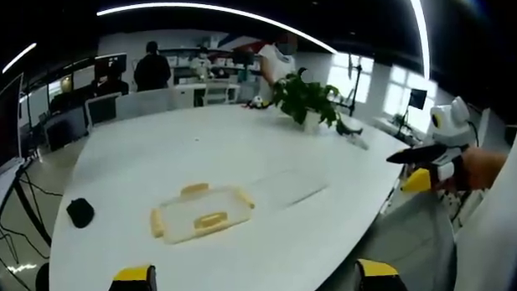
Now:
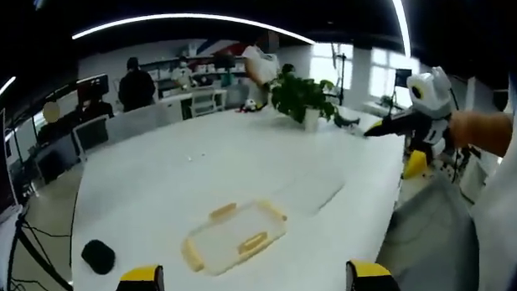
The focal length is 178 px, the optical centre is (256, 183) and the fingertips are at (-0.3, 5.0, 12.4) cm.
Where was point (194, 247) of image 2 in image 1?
[160, 217]
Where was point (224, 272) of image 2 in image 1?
[180, 243]
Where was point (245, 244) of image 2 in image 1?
[201, 219]
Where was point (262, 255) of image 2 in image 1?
[221, 234]
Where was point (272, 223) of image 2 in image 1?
[238, 208]
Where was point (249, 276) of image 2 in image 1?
[203, 251]
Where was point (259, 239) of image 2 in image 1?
[217, 218]
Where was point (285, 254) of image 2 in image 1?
[242, 238]
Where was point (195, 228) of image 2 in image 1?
[167, 201]
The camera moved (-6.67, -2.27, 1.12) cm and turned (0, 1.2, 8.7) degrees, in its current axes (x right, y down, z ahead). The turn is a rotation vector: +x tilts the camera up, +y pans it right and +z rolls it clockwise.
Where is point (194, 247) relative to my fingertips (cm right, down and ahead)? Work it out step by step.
Same point in image 1: (160, 217)
Lens distortion: too large to triangulate
Estimated depth ≈ 29.4 cm
Right of the camera ≈ -11.2 cm
Down from the camera ≈ 11.7 cm
From the fingertips = (right, down, depth) - fingertips = (-11.2, 11.7, 29.4) - (-0.3, 5.0, 12.4) = (-10.9, 6.7, 17.0) cm
Is that point where the fingertips would close? no
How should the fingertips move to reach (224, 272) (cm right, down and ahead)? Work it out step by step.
Same point in image 1: (180, 243)
Lens distortion: too large to triangulate
Estimated depth ≈ 25.8 cm
Right of the camera ≈ -5.1 cm
Down from the camera ≈ 14.4 cm
From the fingertips = (right, down, depth) - fingertips = (-5.1, 14.4, 25.8) - (-0.3, 5.0, 12.4) = (-4.8, 9.4, 13.4) cm
Is that point where the fingertips would close? no
